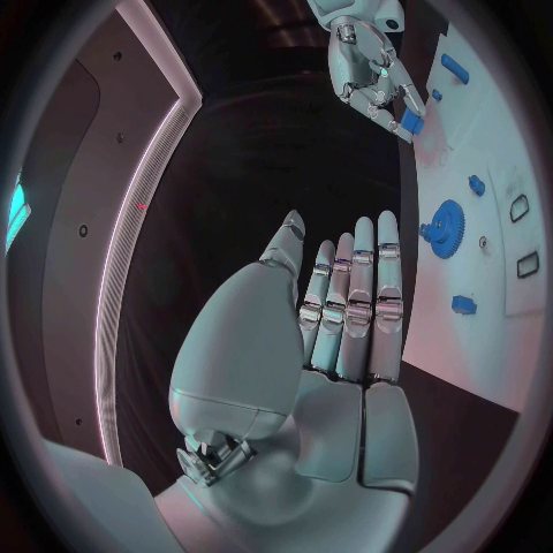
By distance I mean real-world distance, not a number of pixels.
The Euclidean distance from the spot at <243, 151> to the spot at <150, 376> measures 1115 mm.
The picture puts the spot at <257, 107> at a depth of 758 mm.
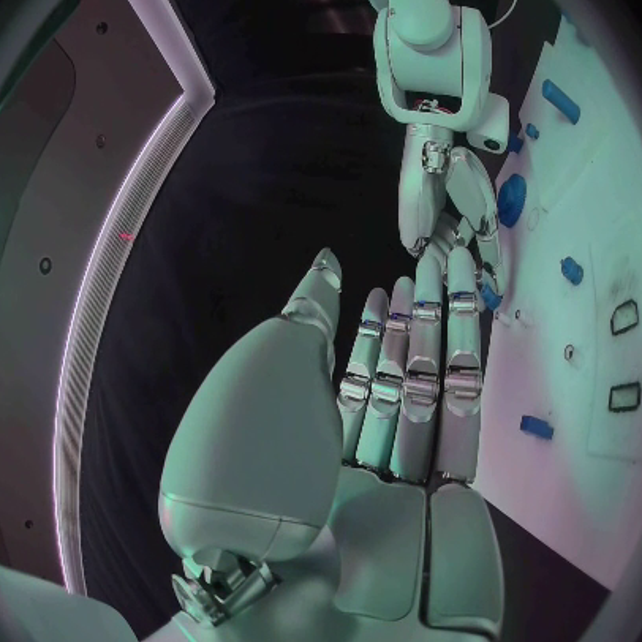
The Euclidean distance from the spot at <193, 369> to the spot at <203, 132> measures 1136 mm.
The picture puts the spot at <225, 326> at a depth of 638 mm.
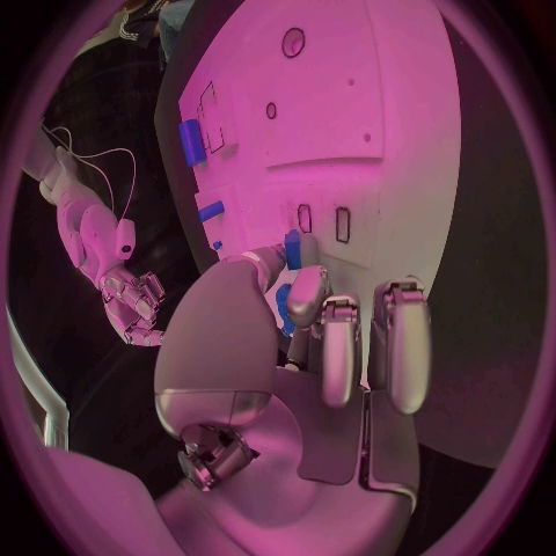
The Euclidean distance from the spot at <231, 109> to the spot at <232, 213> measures 119 mm.
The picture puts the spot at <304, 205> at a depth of 139 mm.
